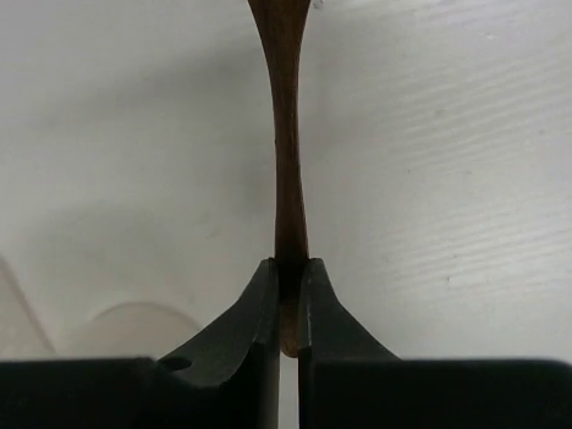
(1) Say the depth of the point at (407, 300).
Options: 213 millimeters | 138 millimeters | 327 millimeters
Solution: 213 millimeters
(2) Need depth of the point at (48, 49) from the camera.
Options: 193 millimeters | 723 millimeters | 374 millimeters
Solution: 193 millimeters
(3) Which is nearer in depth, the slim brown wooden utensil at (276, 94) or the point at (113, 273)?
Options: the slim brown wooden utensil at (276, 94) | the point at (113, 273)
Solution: the slim brown wooden utensil at (276, 94)
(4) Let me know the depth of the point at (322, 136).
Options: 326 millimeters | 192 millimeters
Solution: 192 millimeters
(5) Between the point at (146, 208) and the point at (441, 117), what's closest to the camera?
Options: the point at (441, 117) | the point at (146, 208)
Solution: the point at (441, 117)
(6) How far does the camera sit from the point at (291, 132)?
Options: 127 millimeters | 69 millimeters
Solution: 127 millimeters
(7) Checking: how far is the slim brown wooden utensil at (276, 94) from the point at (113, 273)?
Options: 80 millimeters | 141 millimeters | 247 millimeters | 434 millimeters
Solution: 141 millimeters
